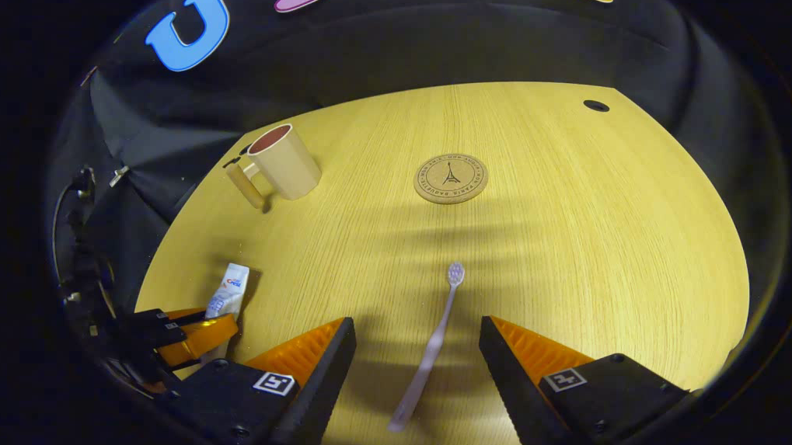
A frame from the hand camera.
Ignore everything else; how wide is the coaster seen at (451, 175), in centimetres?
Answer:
From the image, the width of the coaster seen at (451, 175) is estimated at 8.8 cm.
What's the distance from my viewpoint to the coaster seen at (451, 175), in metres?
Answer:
From where the picture was taken, the coaster seen at (451, 175) is about 0.299 m away.
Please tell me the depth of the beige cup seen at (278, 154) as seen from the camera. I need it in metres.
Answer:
The distance from the camera to the beige cup seen at (278, 154) is 0.294 m.
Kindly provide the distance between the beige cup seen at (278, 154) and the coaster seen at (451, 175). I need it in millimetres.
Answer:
The distance separating the beige cup seen at (278, 154) and the coaster seen at (451, 175) is roughly 229 mm.
